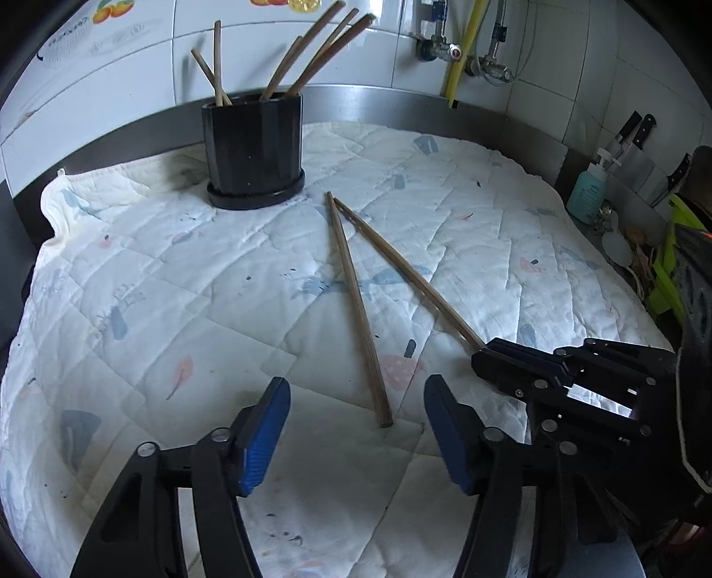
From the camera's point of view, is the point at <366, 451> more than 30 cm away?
No
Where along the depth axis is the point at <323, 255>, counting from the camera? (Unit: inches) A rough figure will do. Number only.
8
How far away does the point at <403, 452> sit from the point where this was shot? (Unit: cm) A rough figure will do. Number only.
12
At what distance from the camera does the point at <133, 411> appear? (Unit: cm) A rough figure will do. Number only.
11
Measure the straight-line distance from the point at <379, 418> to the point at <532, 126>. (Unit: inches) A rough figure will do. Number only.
26
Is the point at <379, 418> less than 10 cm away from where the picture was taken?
No
